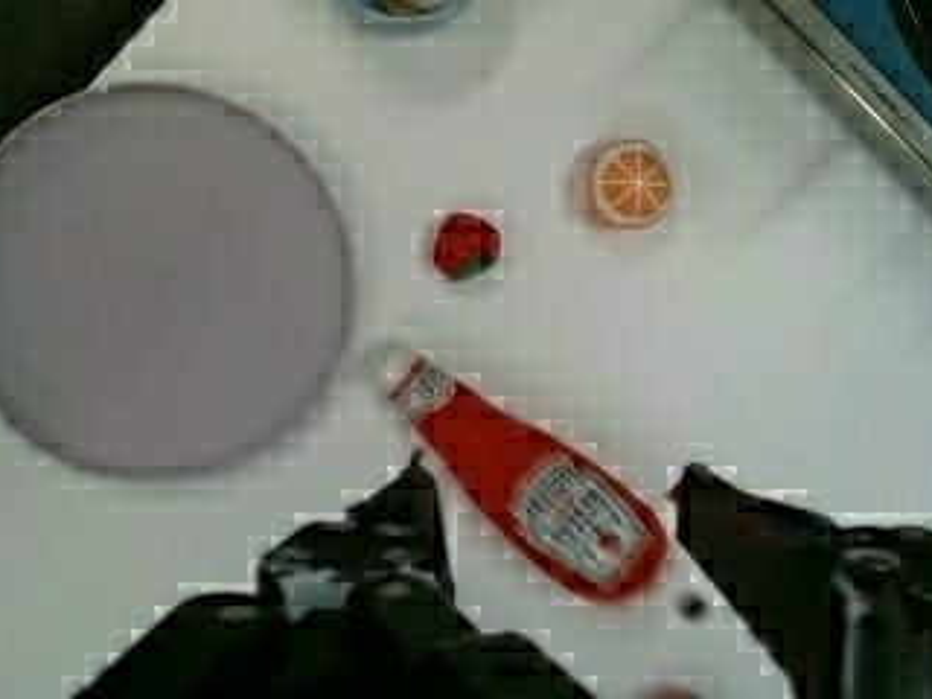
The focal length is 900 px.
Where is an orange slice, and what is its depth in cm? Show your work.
Pixel: (630, 182)
Edge pixels: (632, 141), (632, 228)
Apparent size = 228 - 141 = 87 px
Physical size ≈ 5.7 cm
Depth = focal length × physical size / apparent size = 900 × 5.7 / 87 = 59.0 cm
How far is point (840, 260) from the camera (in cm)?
59.0
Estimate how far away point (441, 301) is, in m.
0.584
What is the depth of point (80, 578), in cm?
57.9
